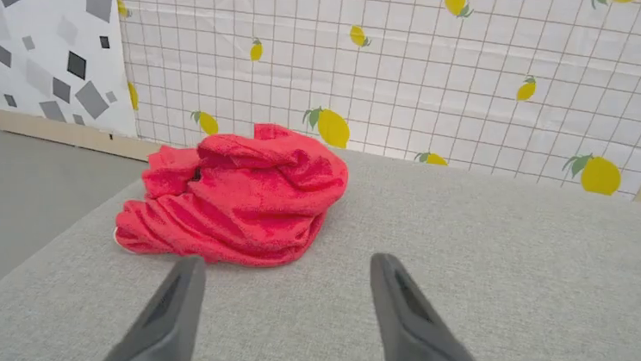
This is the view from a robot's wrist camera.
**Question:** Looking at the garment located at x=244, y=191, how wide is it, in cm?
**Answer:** 9.5 cm

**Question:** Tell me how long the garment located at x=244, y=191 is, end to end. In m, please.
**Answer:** 0.159 m

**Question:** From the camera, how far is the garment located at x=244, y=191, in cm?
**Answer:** 32.1 cm

